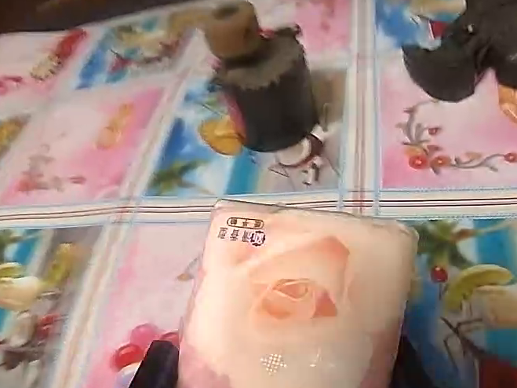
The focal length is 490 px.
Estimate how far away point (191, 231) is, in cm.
29.8
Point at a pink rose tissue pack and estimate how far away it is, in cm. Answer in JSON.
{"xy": [296, 356], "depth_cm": 10.8}
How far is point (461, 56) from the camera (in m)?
0.301
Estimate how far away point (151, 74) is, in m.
0.424
